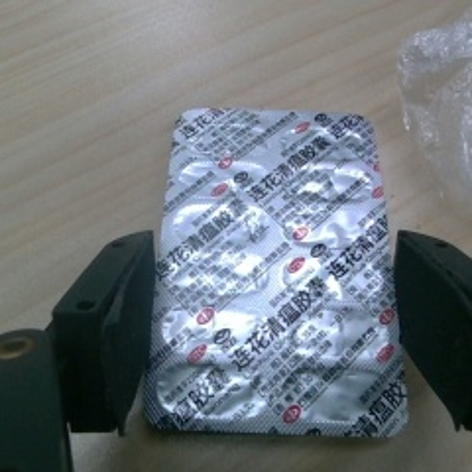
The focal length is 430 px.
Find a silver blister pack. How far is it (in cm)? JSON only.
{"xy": [280, 270], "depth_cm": 9.0}
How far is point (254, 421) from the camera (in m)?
0.09
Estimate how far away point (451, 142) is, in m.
0.11
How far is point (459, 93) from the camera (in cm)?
11.0
